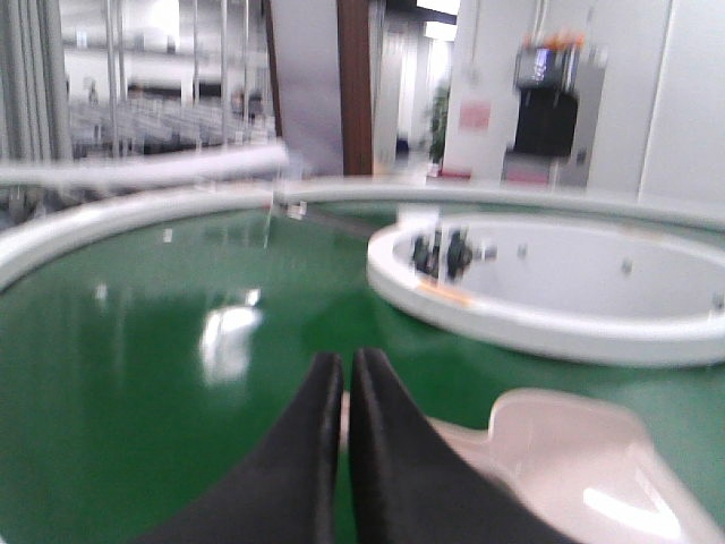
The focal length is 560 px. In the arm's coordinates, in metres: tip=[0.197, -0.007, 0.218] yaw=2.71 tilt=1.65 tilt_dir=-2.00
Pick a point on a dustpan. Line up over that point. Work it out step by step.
Dustpan: at (578, 465)
Spot straight below the gripper: below the image
Error right in the image ≈ 0.186 m
Error up in the image ≈ 0.253 m
Image right, in the arm's axes = (cos(yaw), sin(yaw)) = (cos(2.71), sin(2.71)) = (-0.908, 0.418)
Image up, in the arm's axes = (-sin(yaw), cos(yaw)) = (-0.418, -0.908)
Move = error right × image right + error up × image up = 0.186 × (-0.908, 0.418) + 0.253 × (-0.418, -0.908) = (-0.275, -0.152) m
Goal = tip + move = (0.197, -0.007) + (-0.275, -0.152) = (-0.078, -0.159) m
Length of the move = √((-0.275)² + (-0.152)²) = 0.314 m
Lined up to begin with (within 0.02 m)? 0.314 ≥ 0.02, so no
